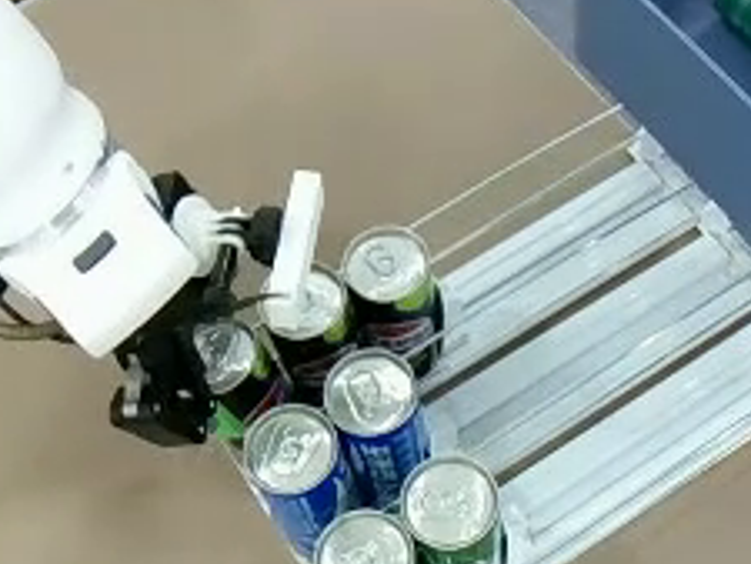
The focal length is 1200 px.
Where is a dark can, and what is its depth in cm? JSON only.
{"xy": [368, 398], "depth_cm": 64.4}
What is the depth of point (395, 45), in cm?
90.5
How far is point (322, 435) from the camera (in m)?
0.634
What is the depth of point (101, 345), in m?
0.522
